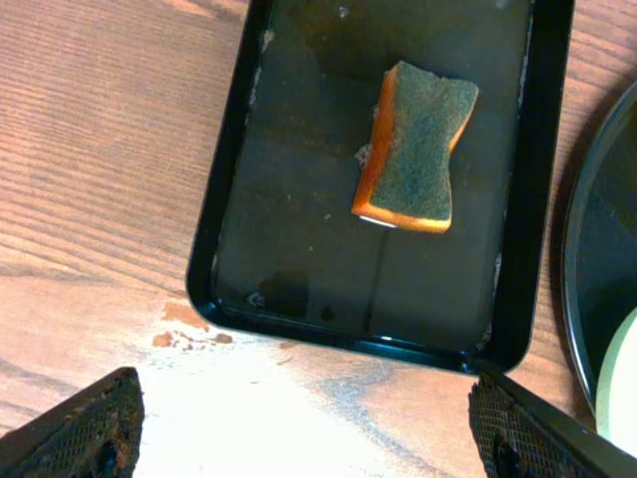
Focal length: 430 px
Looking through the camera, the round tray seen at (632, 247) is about 276 mm away.
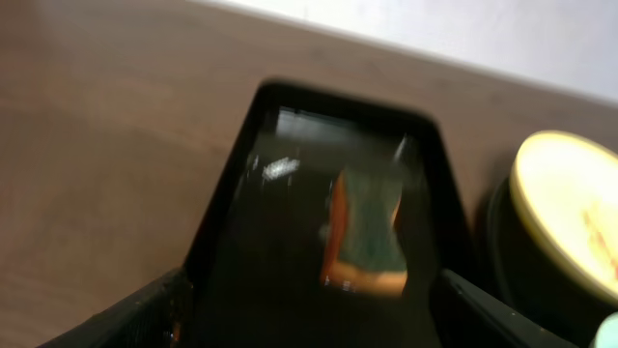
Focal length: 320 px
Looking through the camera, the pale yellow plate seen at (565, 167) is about 334 mm away.
